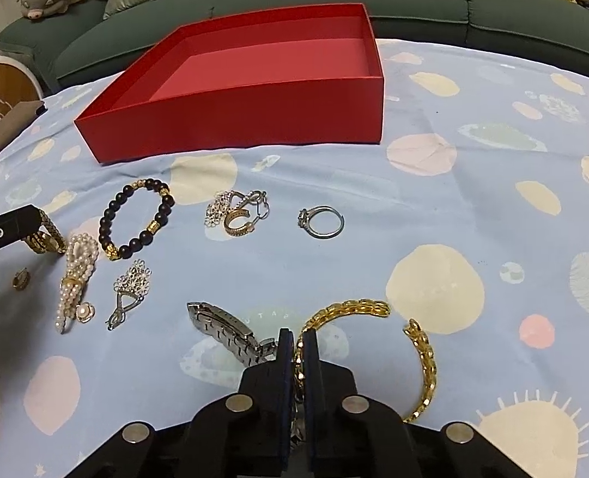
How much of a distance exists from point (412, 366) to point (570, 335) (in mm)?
85

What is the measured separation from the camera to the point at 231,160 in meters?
0.22

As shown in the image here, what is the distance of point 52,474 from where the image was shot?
103 millimetres

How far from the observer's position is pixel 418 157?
20.3 cm

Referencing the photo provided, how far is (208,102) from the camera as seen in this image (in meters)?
0.20

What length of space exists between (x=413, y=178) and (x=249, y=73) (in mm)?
224

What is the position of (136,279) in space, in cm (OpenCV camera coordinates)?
(-9.0, 2.2, 17.4)

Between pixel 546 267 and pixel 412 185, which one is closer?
pixel 546 267

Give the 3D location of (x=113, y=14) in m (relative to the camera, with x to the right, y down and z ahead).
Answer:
(-0.771, -0.968, 1.039)

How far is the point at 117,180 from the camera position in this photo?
236mm

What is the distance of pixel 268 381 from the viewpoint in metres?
0.09

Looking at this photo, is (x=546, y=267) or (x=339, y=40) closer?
(x=546, y=267)

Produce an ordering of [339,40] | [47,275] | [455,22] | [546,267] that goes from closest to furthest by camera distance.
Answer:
[546,267]
[47,275]
[339,40]
[455,22]

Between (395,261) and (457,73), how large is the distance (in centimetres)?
24.2

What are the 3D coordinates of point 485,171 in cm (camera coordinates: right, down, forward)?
(12.3, -4.5, 18.9)

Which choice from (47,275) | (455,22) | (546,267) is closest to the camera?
(546,267)

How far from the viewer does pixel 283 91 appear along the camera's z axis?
0.632 feet

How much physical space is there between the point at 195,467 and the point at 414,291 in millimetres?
121

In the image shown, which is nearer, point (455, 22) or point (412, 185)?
point (412, 185)

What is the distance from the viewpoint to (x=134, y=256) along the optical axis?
7.28 inches

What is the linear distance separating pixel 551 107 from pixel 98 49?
48.28 inches

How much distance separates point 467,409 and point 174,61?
1.459 feet

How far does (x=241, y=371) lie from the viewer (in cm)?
13.4
